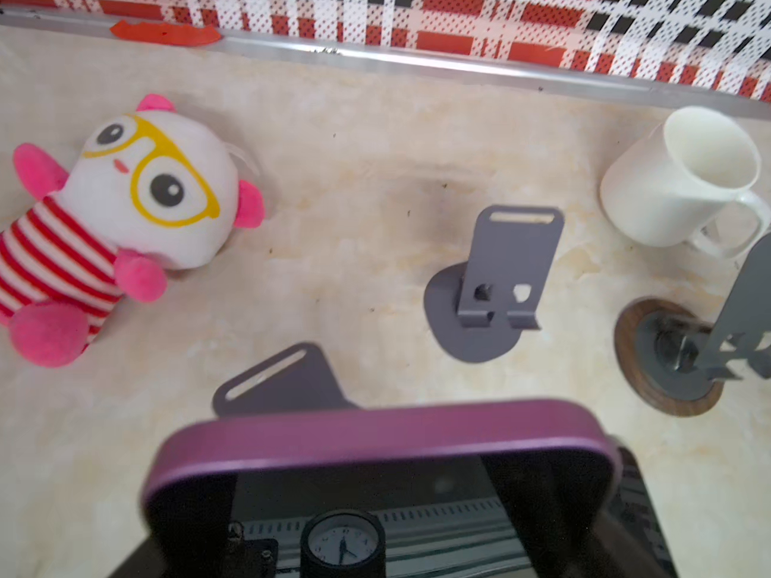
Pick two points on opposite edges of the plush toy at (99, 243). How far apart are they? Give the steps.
True size ≈ 12.5 cm
Edges: (26, 143), (141, 301)
Size in pixels = sqrt((141 - 26)^2 + (301 - 143)^2) = 195 px
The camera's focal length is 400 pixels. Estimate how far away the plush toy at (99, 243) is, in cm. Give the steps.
Depth = focal length * true size / size in pixels = 400 * 12.5 / 195 = 25.6 cm
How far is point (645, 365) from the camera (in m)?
0.331
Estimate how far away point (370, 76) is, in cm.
43.6
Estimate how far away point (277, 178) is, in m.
0.376
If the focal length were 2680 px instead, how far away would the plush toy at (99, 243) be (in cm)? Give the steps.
Depth = focal length * true size / size in pixels = 2680 * 12.5 / 195 = 171.8 cm
